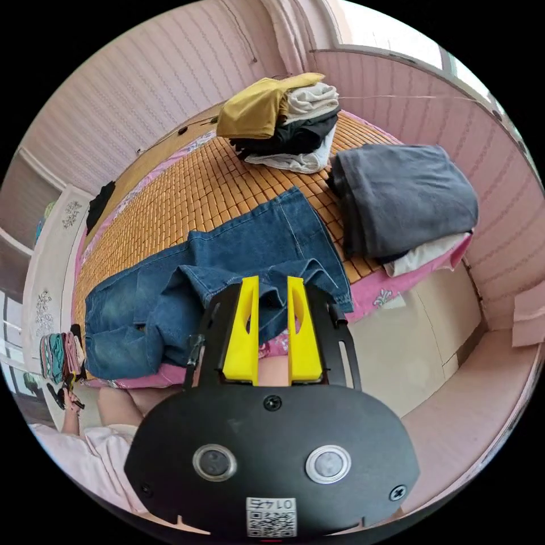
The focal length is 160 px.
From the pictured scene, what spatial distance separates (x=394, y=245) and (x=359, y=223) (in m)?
0.062

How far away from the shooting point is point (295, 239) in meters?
0.272

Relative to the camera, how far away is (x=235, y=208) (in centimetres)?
34.2

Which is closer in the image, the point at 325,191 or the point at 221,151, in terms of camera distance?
the point at 325,191

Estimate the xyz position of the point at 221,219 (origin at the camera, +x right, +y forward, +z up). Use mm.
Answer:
(-120, 344, 133)

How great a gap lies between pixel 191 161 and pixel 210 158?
0.117 metres

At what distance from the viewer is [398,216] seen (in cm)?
18.0

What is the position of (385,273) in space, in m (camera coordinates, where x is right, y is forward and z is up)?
(0.190, 0.230, 0.005)

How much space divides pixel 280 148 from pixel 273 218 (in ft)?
0.689

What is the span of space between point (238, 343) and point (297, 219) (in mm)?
257

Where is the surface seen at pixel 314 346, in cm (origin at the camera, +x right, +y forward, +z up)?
(1.9, 6.8, -3.2)

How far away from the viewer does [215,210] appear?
1.179 feet

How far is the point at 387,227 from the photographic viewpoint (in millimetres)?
188

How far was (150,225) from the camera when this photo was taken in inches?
17.23

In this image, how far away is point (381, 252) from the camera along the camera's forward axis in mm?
201

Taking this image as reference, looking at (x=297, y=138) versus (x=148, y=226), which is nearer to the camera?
(x=297, y=138)

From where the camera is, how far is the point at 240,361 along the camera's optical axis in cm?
6.3

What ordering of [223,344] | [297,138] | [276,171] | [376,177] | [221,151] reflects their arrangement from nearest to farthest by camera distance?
1. [223,344]
2. [376,177]
3. [297,138]
4. [276,171]
5. [221,151]

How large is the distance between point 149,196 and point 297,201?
2.165 ft

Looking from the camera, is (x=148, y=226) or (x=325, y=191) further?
(x=148, y=226)

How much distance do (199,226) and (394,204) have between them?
1.320 ft

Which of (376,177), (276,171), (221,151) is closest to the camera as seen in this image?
(376,177)

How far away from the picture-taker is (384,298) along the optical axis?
0.244m
